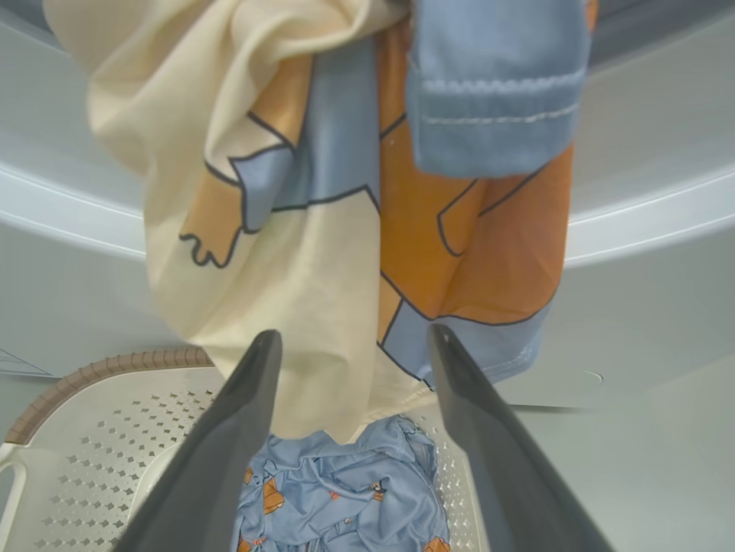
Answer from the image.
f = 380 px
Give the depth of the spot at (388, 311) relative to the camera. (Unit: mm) roughly 135 millimeters
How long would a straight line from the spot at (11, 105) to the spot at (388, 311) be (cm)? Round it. roughly 14 centimeters
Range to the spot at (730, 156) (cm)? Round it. roughly 12 centimeters
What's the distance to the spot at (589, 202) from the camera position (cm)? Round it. roughly 14 centimeters
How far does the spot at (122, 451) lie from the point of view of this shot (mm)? roughly 276 millimeters
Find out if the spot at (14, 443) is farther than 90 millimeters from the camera yes
